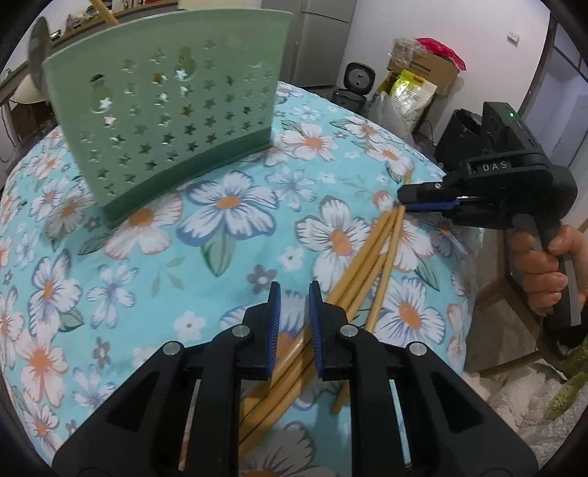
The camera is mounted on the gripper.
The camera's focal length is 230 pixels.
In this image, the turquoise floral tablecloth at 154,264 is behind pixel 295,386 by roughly 2.6 cm.
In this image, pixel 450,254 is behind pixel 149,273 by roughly 5.6 cm.
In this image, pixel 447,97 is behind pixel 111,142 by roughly 115.7 cm.
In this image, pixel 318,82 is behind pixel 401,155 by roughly 153.0 cm.
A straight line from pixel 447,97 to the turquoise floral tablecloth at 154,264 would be 206.2 cm long.
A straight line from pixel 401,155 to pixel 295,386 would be 27.3 cm long.
